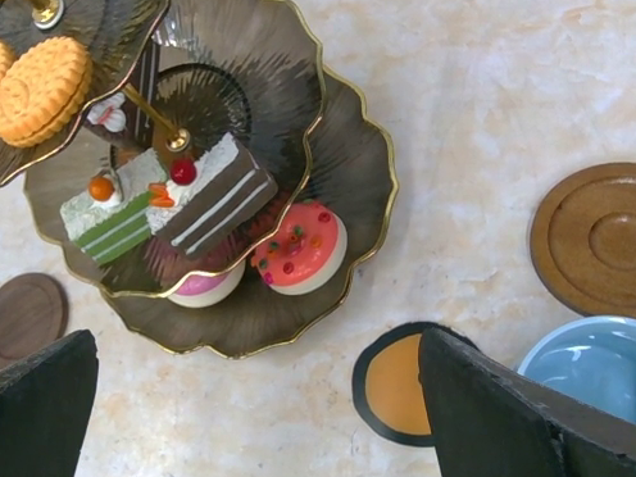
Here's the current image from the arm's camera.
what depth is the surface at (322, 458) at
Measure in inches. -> about 14.5 in
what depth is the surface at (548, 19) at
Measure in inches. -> about 17.9 in
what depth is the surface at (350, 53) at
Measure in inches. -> about 19.2 in
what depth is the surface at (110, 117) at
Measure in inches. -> about 12.5 in
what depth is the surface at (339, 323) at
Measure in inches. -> about 15.8 in
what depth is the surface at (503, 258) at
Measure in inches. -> about 15.4 in
